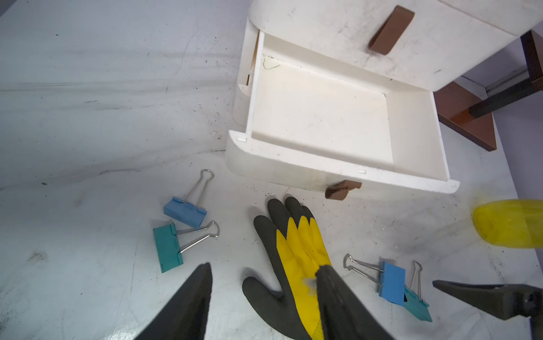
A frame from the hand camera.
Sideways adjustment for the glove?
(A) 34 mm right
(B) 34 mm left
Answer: (A) 34 mm right
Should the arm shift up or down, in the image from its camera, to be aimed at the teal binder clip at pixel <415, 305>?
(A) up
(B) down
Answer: (B) down
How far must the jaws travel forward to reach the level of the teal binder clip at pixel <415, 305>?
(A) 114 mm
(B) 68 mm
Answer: (A) 114 mm
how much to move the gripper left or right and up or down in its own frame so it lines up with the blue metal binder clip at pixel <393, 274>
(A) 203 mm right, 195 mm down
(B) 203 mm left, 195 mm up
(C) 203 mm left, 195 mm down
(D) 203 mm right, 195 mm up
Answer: (A) 203 mm right, 195 mm down
